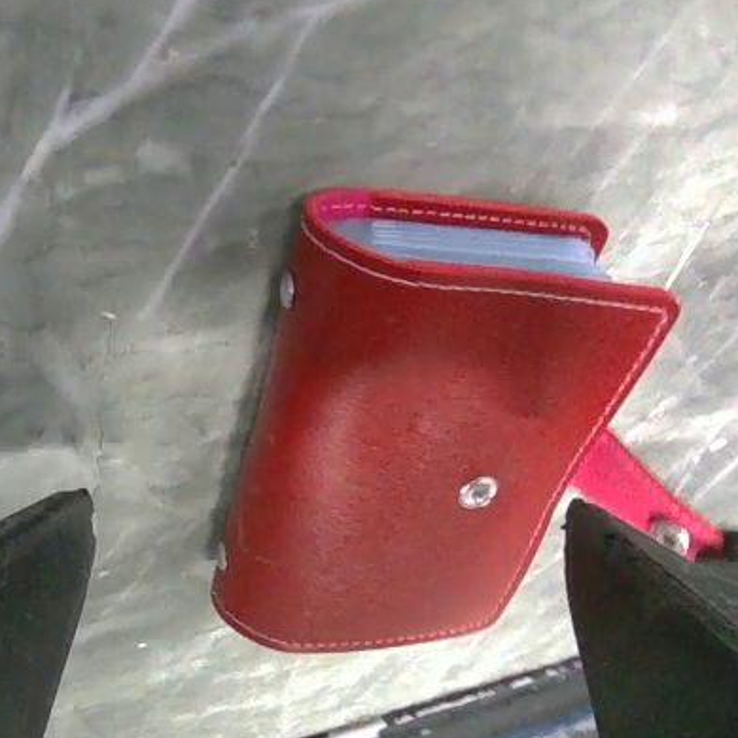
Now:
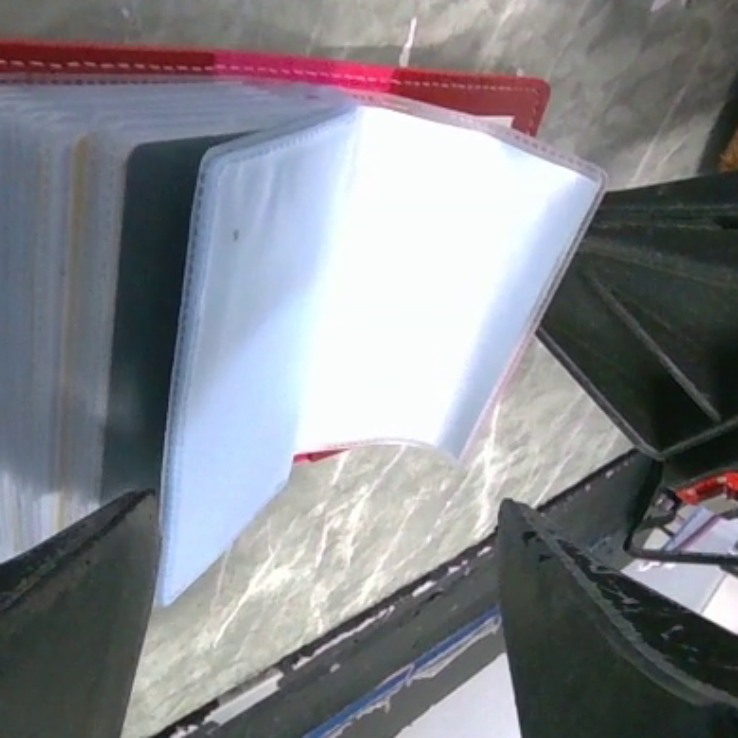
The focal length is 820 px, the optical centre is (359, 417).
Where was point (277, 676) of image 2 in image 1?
[380, 725]
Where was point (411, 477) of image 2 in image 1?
[553, 584]
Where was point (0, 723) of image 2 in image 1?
on the gripper
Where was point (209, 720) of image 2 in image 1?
out of view
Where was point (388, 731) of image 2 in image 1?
out of view
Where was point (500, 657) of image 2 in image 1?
out of view
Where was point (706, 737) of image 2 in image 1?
on the gripper
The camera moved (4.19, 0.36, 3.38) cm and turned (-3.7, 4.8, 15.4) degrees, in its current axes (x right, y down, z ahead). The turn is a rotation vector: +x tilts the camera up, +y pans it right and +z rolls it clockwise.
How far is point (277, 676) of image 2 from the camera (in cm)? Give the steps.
Same point in image 1: (380, 725)
Lens distortion: small
With the camera's turn undone = (380, 725) rotated by (3.7, -4.8, -15.4) degrees = (385, 659)
Disparity in x = 385 - 277 = 108 px
Pixels from centre = 385 - 359 = 26 px
Depth = (focal length * move right - pixels from centre * move ahead) / disparity = (820 * 4.19 - 26 * 3.38) / 108 = (3435.8 - 87.88) / 108 = 3347.92 / 108 = 31.0 cm
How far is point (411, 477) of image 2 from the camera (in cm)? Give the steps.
Same point in image 1: (553, 584)
Lens distortion: small
With the camera's turn undone = (553, 584) rotated by (3.7, -4.8, -15.4) degrees = (510, 481)
Disparity in x = 510 - 411 = 99 px
Pixels from centre = 510 - 359 = 151 px
Depth = (focal length * move right - pixels from centre * move ahead) / disparity = (820 * 4.19 - 151 * 3.38) / 99 = (3435.8 - 510.38) / 99 = 2925.42 / 99 = 29.5 cm
